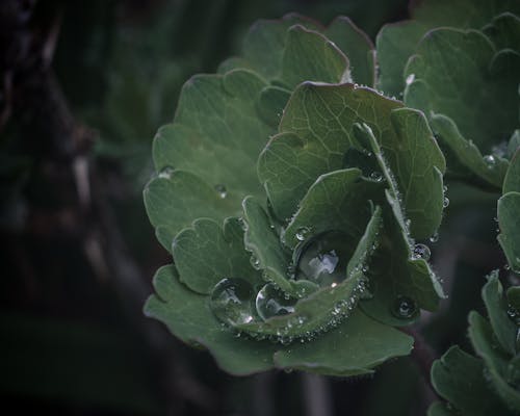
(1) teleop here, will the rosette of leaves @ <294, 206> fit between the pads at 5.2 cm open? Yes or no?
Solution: Yes.
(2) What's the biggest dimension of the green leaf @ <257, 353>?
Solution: Around 33 mm.
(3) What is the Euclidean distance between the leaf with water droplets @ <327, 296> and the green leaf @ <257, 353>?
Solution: Around 15 mm.
